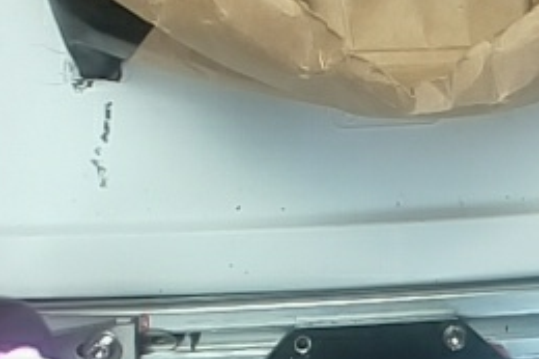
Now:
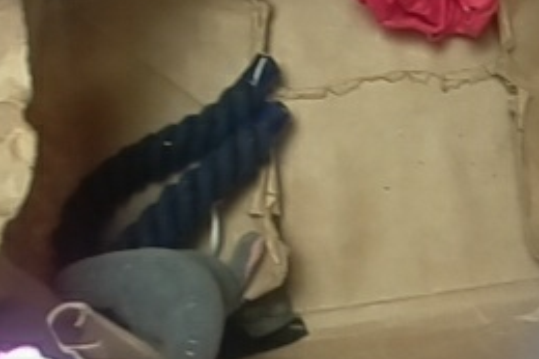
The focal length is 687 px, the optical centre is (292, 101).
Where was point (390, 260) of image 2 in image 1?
[397, 12]
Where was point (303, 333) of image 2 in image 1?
hidden
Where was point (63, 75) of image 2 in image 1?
out of view
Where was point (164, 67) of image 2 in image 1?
out of view
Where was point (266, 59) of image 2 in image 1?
out of view
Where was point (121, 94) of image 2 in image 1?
out of view
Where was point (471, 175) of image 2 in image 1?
out of view
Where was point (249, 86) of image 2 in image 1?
out of view
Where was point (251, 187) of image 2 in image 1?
out of view
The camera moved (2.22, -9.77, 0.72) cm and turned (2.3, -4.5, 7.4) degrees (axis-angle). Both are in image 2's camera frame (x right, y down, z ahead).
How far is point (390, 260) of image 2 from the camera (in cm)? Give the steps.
In image 1: (397, 12)
Lens distortion: small
Corrected for the turn = (397, 12) rotated by (-2.3, 4.5, -7.4) degrees = (441, 22)
Parallax in y = 22 - 260 = -238 px
Pixels from centre = 22 - 101 = -79 px
Depth = (focal length × move down - pixels from centre × move ahead) / parallax = (687 × (-9.77) - (-79) × 0.72) / (-238) = (-6711.99 - (-56.88)) / (-238) = -6655.11 / (-238) = 28.0 cm
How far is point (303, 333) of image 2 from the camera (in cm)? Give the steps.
In image 1: hidden, so can't triangulate
Estimated depth ≈ 27.4 cm
